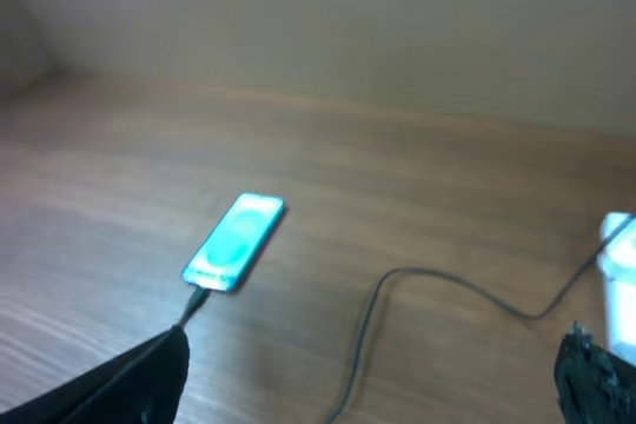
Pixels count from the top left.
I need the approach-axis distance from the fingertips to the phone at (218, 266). Roughly 301 mm.
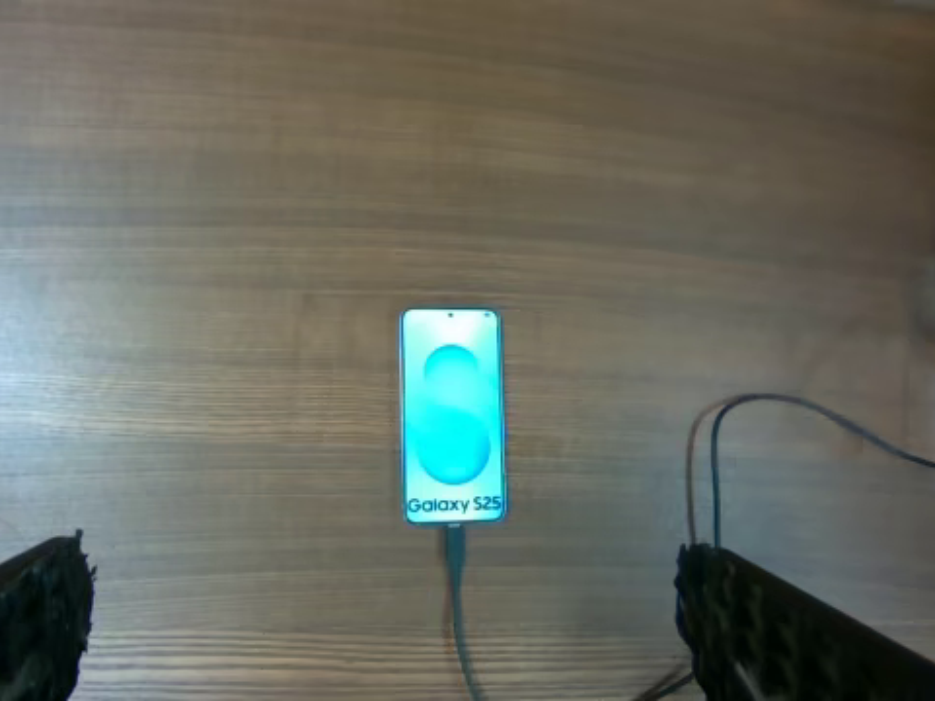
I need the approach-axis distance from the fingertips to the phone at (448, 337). Roughly 325 mm.
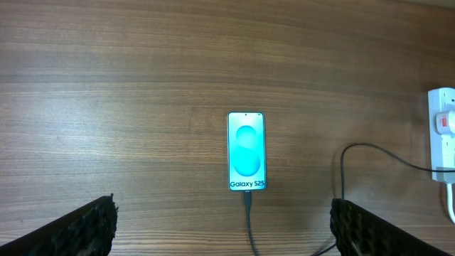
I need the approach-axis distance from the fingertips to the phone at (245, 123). Roughly 326 mm.
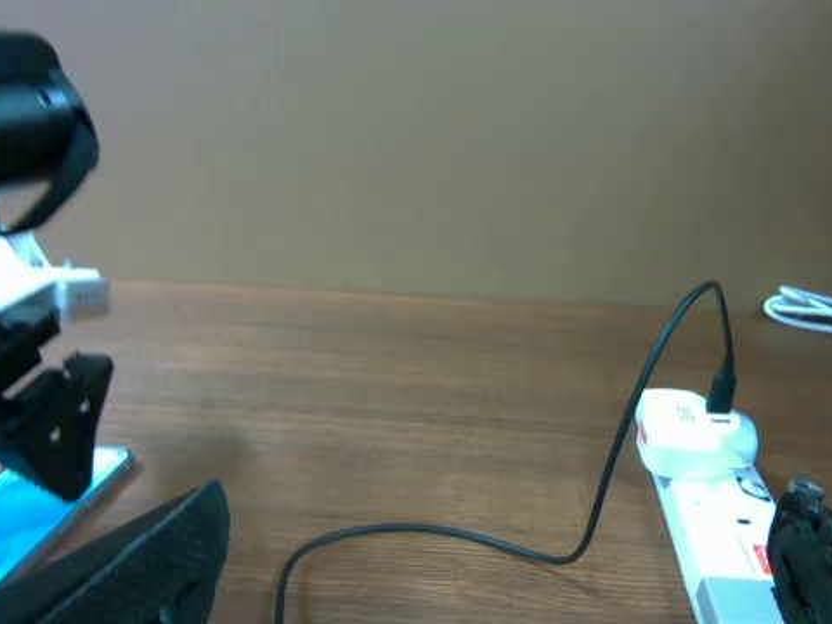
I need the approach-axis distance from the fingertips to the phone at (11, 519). Roughly 161 mm.
